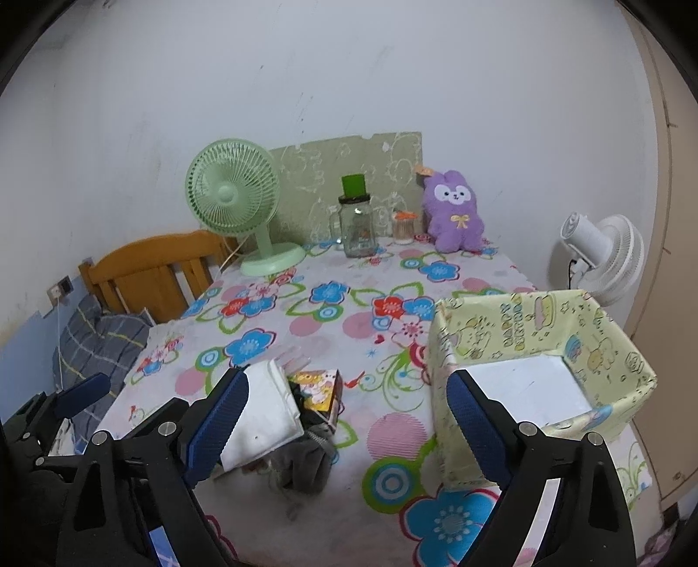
For pixel <565, 196> and pixel <234, 433>, how much farther from the camera is the first?
39.7cm

Is pixel <152, 168> at less than 100cm from the camera?
yes

How far does the camera sit from pixel <256, 255>?
66.6cm

At what distance from the camera does pixel <419, 369> appear?
30.4cm

Are the camera and pixel <162, 154> separated by more than 100cm?
no

